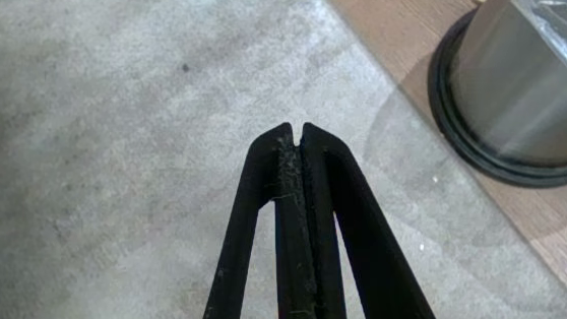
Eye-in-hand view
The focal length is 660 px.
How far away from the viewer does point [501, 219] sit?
75.5 centimeters
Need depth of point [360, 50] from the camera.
81.6 centimeters
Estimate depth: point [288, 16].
82.6 centimeters
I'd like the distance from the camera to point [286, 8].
83.0 centimeters
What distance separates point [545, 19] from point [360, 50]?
34.9 centimeters
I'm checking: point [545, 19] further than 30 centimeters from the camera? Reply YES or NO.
YES
